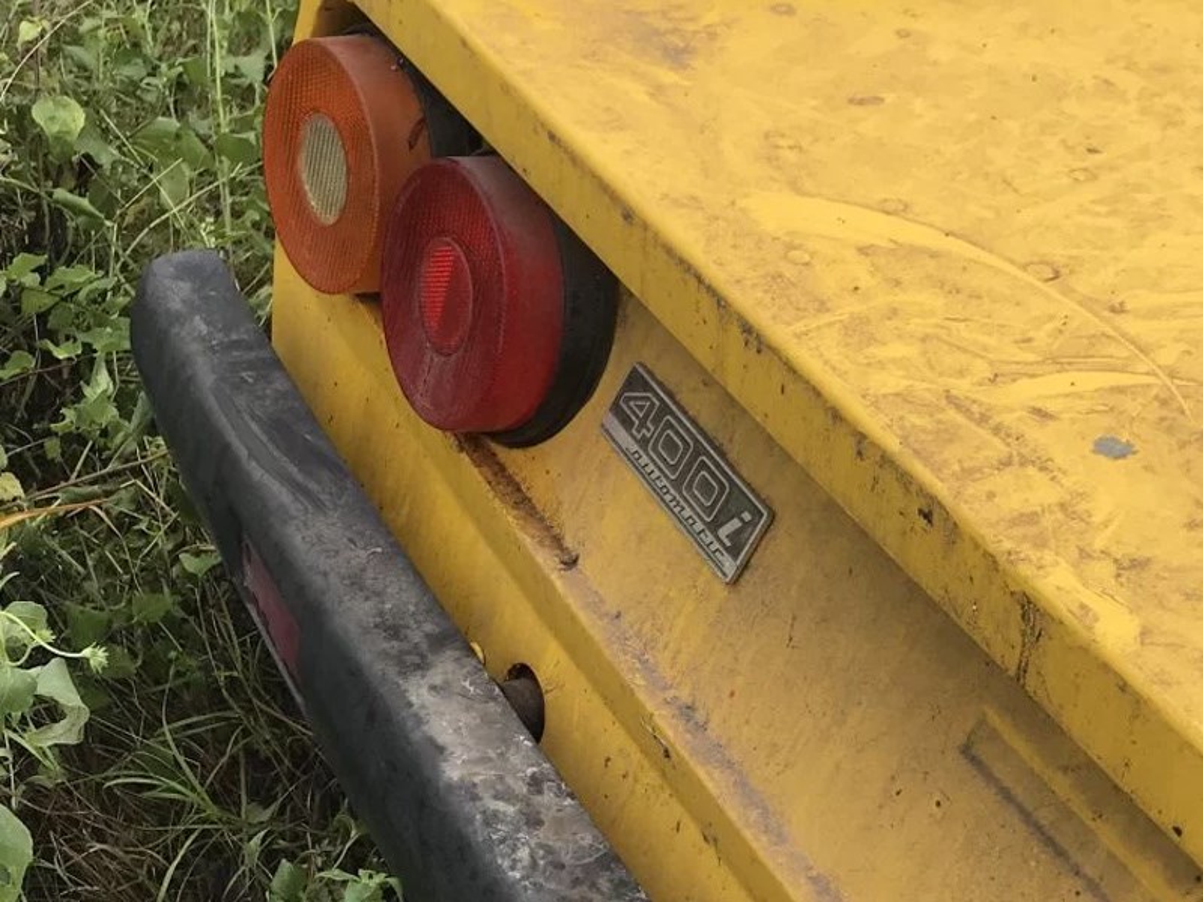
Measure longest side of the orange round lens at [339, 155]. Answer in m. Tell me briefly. 0.117m, roughly.
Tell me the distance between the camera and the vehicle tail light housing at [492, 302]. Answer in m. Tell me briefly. Maybe 1.090m.
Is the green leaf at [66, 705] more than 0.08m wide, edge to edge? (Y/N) N
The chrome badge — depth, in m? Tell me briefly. It's roughly 1.058m from the lens.
